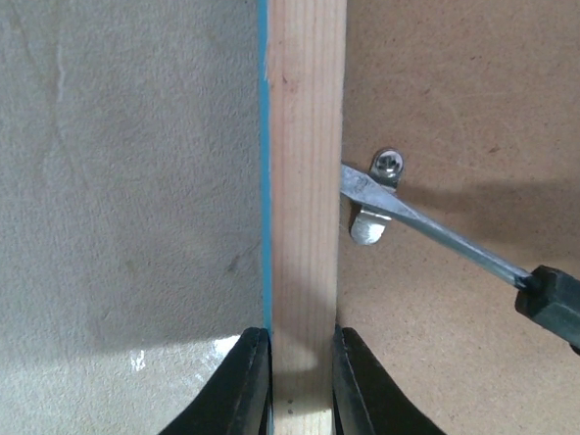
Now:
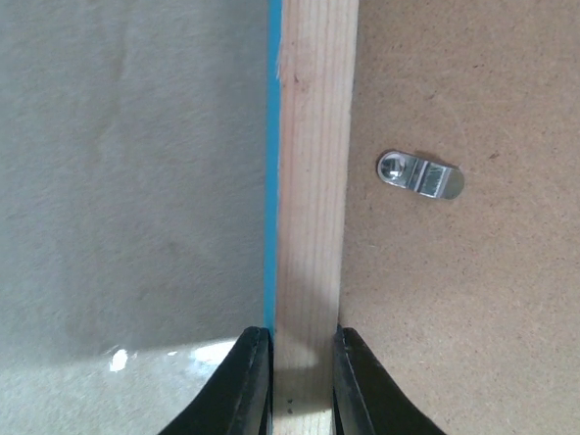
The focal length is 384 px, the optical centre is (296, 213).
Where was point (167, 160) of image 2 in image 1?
[113, 179]
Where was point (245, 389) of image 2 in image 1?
on the gripper
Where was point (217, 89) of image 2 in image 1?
[157, 103]
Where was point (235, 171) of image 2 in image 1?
[185, 185]
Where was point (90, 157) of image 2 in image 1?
[36, 182]
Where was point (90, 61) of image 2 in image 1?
[23, 86]
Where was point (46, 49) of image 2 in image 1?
out of view
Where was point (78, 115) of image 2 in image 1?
[18, 141]
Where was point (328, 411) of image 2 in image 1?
on the gripper
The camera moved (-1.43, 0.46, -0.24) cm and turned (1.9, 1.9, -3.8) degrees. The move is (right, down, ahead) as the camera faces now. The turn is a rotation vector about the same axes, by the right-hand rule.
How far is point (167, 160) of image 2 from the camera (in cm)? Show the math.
Same point in image 1: (113, 179)
Lens distortion: small
Without the rotation = (113, 179) rotated by (-1.9, -1.9, 3.8) degrees = (100, 179)
Disparity in x = 100 - 167 = -67 px
Pixels from centre = 100 - 296 = -196 px
Depth = (focal length * move right - pixels from centre * move ahead) / disparity = (384 * (-1.43) - (-196) * (-0.24)) / (-67) = (-549.12 - 47.04) / (-67) = -596.16 / (-67) = 8.9 cm
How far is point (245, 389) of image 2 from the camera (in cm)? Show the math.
Same point in image 1: it moves with the camera, so can't triangulate
Depth by eye ≈ 6.0 cm
